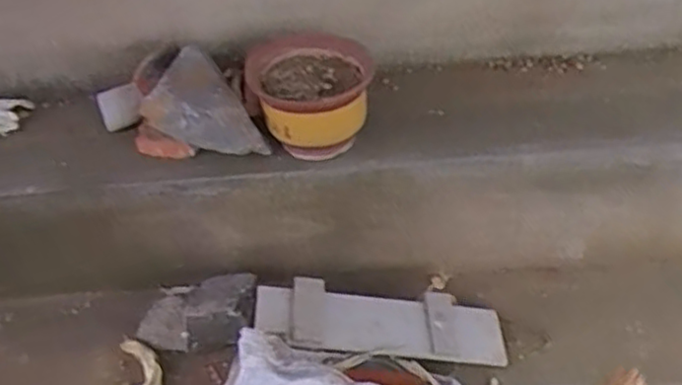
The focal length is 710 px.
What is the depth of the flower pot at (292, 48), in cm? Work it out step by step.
Opposite edges: (245, 71), (375, 71)
Physical span: about 21.6 cm
Span in pixels = 375 - 245 = 130 px
Distance = focal length * physical span / span in pixels = 710 * 21.6 / 130 = 118.0 cm
